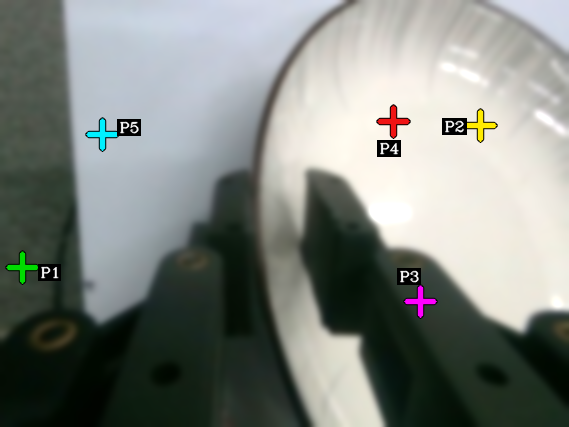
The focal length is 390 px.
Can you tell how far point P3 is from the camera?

6.4 cm

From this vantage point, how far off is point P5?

10.6 cm

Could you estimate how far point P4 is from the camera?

14.6 cm

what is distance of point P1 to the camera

64.1 cm

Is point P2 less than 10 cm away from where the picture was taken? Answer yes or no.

No

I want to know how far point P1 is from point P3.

75.8 cm

